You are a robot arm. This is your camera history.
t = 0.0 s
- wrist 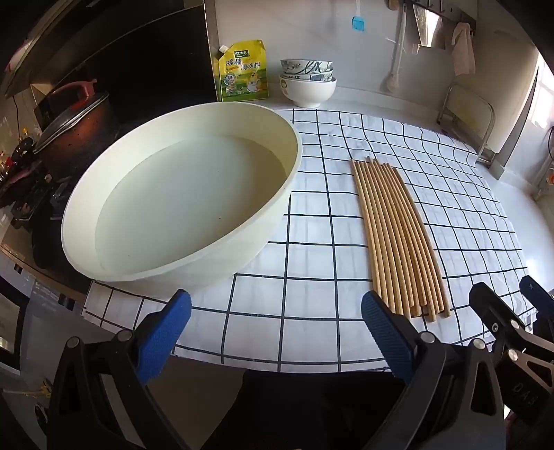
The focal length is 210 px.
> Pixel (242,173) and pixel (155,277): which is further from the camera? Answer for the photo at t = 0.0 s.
pixel (242,173)
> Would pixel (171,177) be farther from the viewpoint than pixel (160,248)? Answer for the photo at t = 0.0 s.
yes
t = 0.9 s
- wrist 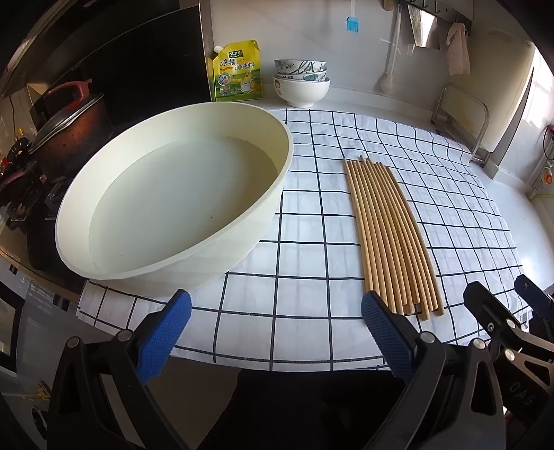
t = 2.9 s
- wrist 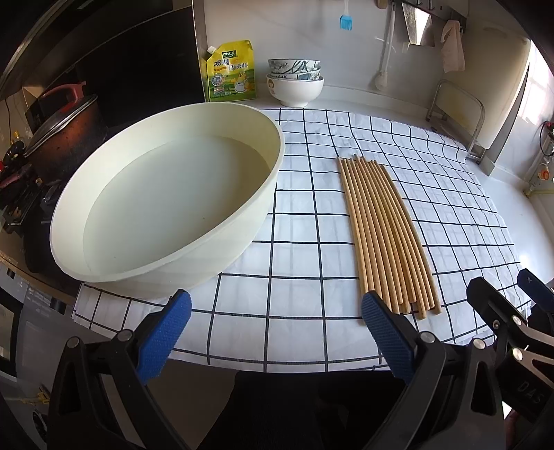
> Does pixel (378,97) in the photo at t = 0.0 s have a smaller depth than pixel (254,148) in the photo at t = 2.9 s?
no
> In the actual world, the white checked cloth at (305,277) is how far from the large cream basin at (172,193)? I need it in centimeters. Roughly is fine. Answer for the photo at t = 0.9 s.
approx. 18 centimeters
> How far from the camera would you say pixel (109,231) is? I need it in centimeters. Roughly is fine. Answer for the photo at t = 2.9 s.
approx. 19 centimeters
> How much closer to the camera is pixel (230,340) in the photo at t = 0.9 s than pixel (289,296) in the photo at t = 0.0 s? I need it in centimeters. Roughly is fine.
3 centimeters
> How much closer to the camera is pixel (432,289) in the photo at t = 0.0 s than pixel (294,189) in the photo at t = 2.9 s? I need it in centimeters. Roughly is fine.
9 centimeters
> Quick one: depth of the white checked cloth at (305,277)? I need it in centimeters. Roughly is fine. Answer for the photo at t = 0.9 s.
approx. 19 centimeters
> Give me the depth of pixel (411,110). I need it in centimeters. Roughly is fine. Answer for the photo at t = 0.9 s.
approx. 47 centimeters
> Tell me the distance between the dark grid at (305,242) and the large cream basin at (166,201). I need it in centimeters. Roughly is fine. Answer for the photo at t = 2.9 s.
approx. 16 centimeters
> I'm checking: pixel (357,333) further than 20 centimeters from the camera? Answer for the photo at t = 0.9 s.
no
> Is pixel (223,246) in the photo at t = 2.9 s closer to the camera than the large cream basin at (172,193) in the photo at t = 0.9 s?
yes
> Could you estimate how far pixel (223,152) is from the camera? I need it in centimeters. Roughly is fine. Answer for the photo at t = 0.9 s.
approx. 27 centimeters
